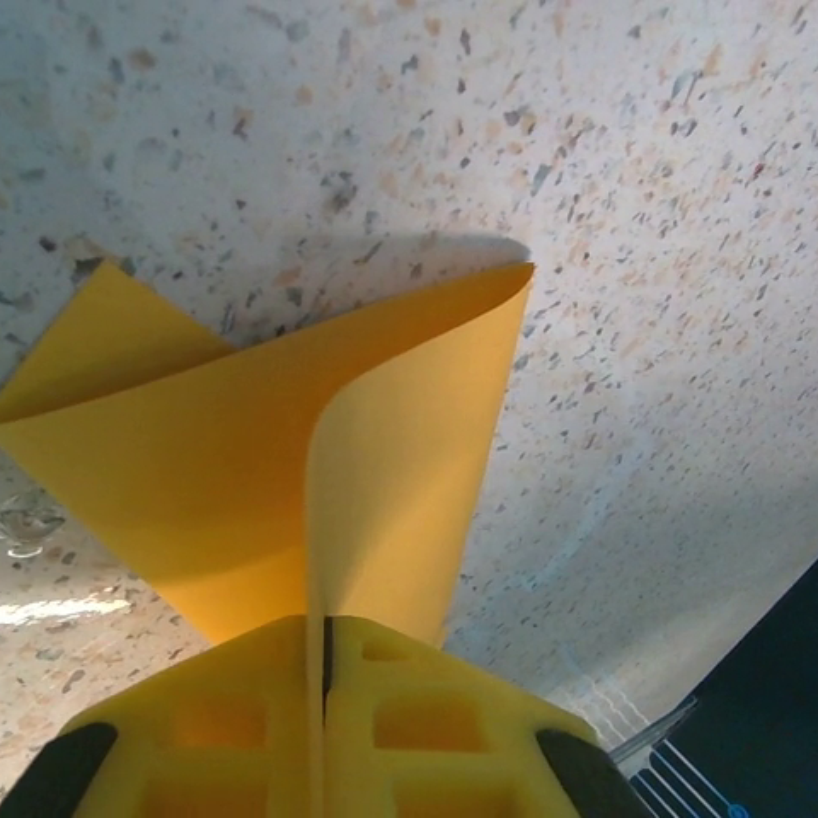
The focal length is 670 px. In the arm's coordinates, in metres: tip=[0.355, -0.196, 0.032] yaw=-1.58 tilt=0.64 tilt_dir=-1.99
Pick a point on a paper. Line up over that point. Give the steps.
Paper: at (278, 478)
Spot straight below the gripper: (272, 579)
Error right in the picture ≈ 0.003 m
Error up in the picture ≈ 0.019 m
Picture right, in the arm's axes = (cos(yaw), sin(yaw)) = (cos(-1.58), sin(-1.58)) = (-0.009, -1.000)
Picture up, in the arm's axes = (-sin(yaw), cos(yaw)) = (1.000, -0.009)
Move = error right * picture right + error up * picture up = 0.003 * (-0.009, -1.000) + 0.019 * (1.000, -0.009) = (0.019, -0.003) m
New position = tip + move = (0.355, -0.196) + (0.019, -0.003) = (0.374, -0.199) m
Distance to move = sqrt(0.019^2 + (-0.003)^2) = 0.019 m
Lined up already (within 0.02 m)? 0.019 < 0.02, so yes
